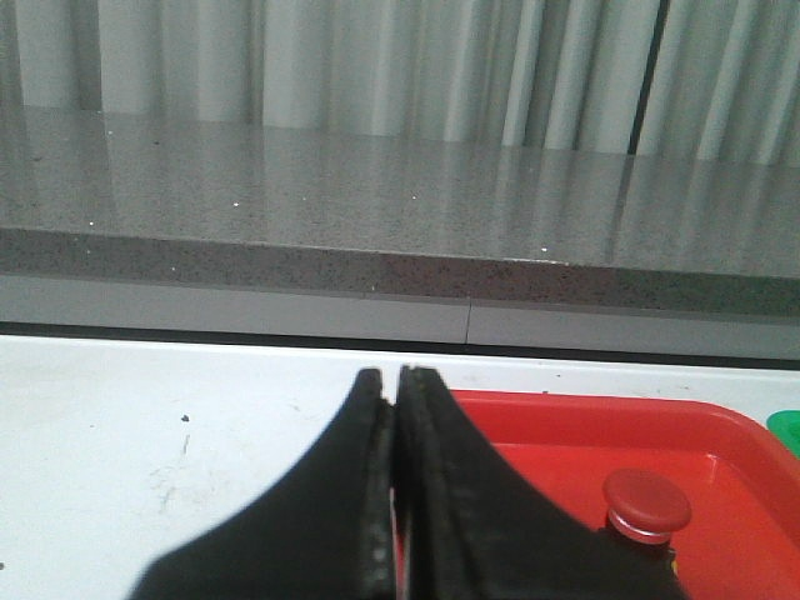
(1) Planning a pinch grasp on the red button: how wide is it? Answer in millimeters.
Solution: The red button measures 35 millimeters across.
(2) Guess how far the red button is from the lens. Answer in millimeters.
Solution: Relative to the camera, the red button sits at a depth of 274 millimeters.
